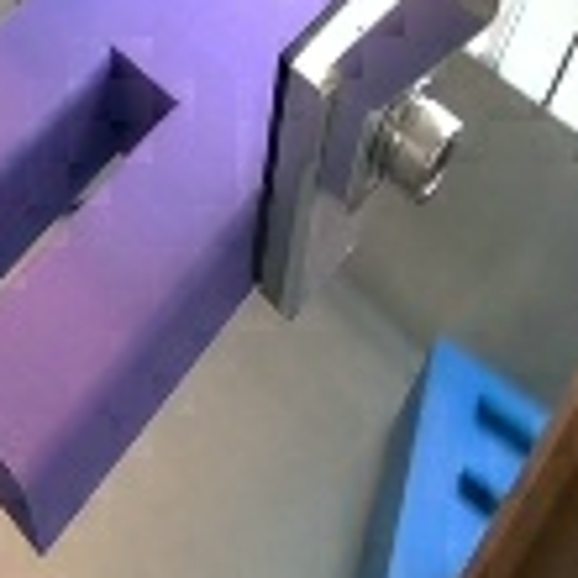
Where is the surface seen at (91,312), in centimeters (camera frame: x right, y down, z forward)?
(-2.6, 0.2, 10.7)

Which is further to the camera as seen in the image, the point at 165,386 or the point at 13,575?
the point at 13,575

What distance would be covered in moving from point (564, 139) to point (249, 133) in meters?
0.479

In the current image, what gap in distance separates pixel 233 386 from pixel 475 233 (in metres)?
0.212

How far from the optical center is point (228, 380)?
45.4 cm

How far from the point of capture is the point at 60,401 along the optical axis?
0.101m

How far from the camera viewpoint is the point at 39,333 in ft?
0.344

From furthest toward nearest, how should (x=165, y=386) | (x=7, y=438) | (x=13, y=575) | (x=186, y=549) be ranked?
(x=186, y=549) > (x=13, y=575) > (x=165, y=386) > (x=7, y=438)

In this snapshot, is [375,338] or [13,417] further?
[375,338]

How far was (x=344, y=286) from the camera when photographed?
2.007ft

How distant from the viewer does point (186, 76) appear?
127 mm

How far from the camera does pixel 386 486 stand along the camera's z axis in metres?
0.425

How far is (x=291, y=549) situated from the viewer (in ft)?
1.262

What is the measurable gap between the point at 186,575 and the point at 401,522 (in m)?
0.089

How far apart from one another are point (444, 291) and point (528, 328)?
5.6 centimetres

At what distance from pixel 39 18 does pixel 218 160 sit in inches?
1.46

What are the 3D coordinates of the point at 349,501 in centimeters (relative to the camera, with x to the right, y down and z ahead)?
(3.0, 8.2, 43.5)

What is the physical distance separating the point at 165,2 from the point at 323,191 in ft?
0.129

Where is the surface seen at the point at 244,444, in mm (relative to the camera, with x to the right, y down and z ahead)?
(-23, 59, 422)

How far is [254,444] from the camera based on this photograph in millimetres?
427

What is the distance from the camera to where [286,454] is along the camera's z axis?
43.5 centimetres

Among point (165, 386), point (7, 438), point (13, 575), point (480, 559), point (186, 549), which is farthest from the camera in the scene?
point (186, 549)

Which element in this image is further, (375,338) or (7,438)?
(375,338)
